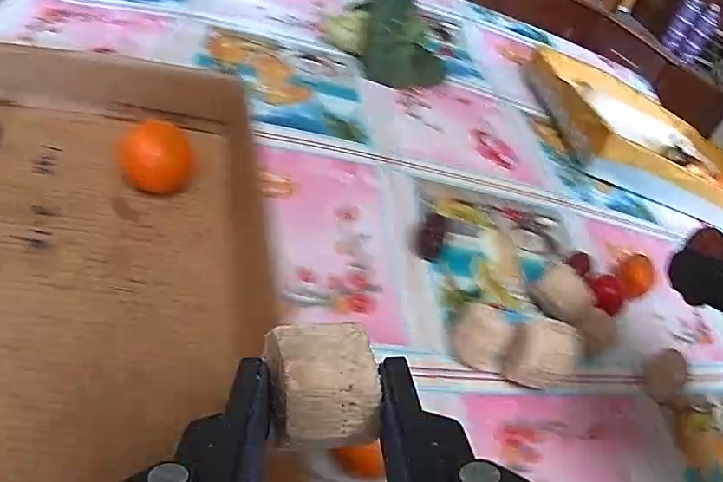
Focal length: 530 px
Suppose the frame were flipped horizontally; would the red tomato @ 609,291 then be leftward of the beige cork-like cylinder @ 322,385? Return JSON. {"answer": "yes"}
After a 90-degree counterclockwise rotation of the image, is the red tomato @ 609,291 positioned below or above the beige cork-like cylinder @ 322,385? Return JSON. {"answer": "above"}
If the beige cork-like cylinder @ 322,385 were put where the red tomato @ 609,291 is and the red tomato @ 609,291 where the beige cork-like cylinder @ 322,385 is, would the red tomato @ 609,291 be moving away from the camera? Return JSON. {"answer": "no"}
With equal real widths, which would appear narrower in the image: the red tomato @ 609,291 or the beige cork-like cylinder @ 322,385? Return JSON. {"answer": "the red tomato"}
